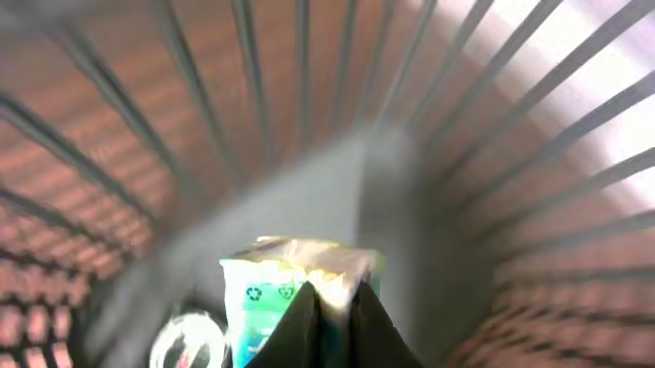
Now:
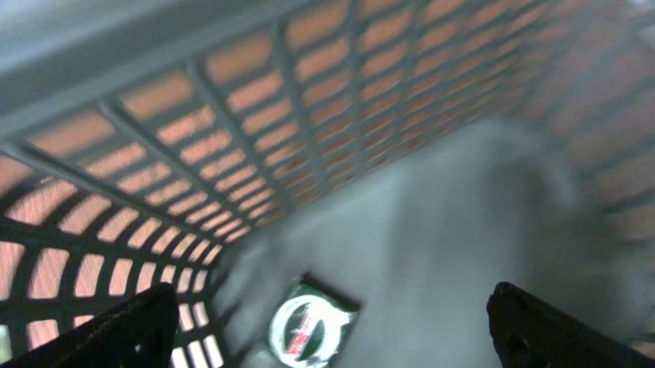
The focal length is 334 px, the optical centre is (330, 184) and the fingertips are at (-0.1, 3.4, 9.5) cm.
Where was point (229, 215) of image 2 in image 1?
[102, 249]
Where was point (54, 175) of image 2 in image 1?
out of view
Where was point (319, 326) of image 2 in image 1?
[201, 353]
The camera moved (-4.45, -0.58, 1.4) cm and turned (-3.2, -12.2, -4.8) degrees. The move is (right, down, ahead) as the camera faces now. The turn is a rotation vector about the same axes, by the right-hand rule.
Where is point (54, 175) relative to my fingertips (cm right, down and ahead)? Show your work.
Match in image 1: out of view, so can't triangulate
Depth ≈ 13.5 cm
Right of the camera = (x − centre x) × depth ÷ focal length = (54 − 330) × 13.5 ÷ 334 = -11.2 cm
Down from the camera = (y − centre y) × depth ÷ focal length = (175 − 184) × 13.5 ÷ 334 = -0.4 cm
From the fingertips = (right, down, depth) − fingertips = (-11.2, -0.4, 13.5) − (-0.1, 3.4, 9.5) = (-11.1, -3.8, 4.0) cm
Between the fingers? no
